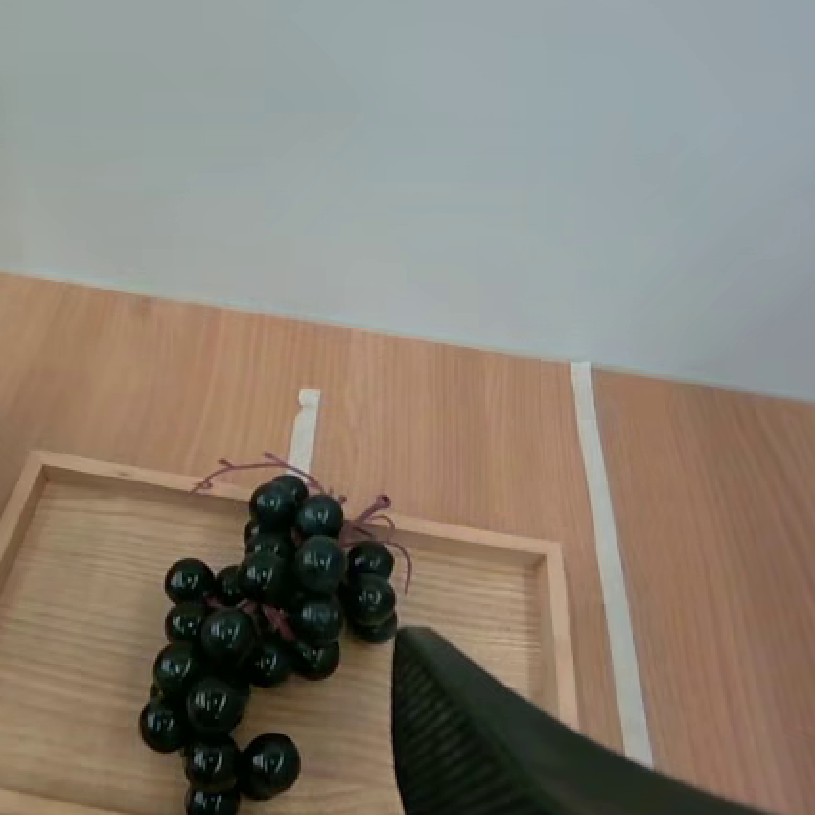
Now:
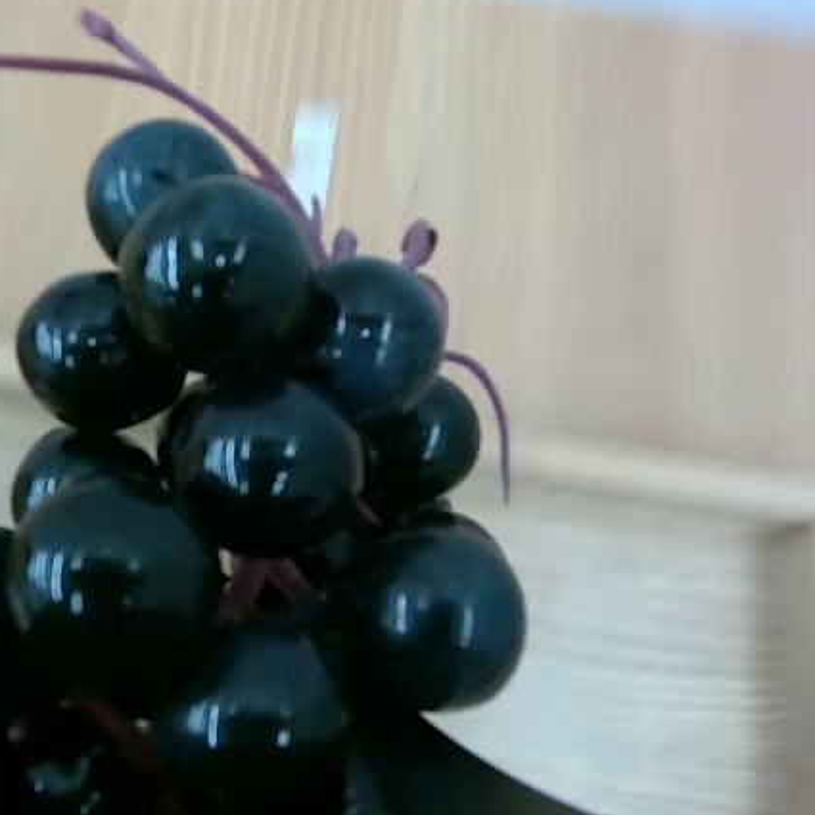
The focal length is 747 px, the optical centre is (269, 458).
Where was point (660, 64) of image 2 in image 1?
[476, 369]
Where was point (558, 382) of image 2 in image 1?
[432, 505]
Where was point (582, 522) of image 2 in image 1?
[442, 561]
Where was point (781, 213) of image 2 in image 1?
[538, 434]
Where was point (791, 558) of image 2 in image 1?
[541, 576]
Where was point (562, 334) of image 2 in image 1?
[433, 484]
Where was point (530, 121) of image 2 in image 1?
[414, 392]
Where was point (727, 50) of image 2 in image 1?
[508, 364]
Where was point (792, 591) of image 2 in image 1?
[543, 590]
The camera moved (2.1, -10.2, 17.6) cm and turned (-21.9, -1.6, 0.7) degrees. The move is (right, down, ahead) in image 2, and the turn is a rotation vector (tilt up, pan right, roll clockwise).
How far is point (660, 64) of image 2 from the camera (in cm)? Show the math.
In image 1: (476, 369)
Lens distortion: small
Without the rotation = (476, 369) rotated by (21.9, 1.6, -0.7) degrees = (525, 43)
Shift in x = 525 - 660 = -135 px
Pixels from centre = 525 - 269 = 256 px
Depth = (focal length × move right - pixels from centre × move ahead) / shift = (747 × 2.1 - 256 × 17.6) / (-135) = (1568.7 - 4505.6) / (-135) = -2936.9 / (-135) = 21.8 cm
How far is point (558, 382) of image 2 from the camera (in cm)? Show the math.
In image 1: (432, 505)
Lens distortion: small
Without the rotation = (432, 505) rotated by (21.9, 1.6, -0.7) degrees = (462, 208)
Shift in y = 208 - 382 = -174 px
Pixels from centre = 208 - 458 = -250 px
Depth = (focal length × move down - pixels from centre × move ahead) / shift = (747 × (-10.2) - (-250) × 17.6) / (-174) = (-7619.4 - (-4400)) / (-174) = -3219.4 / (-174) = 18.5 cm
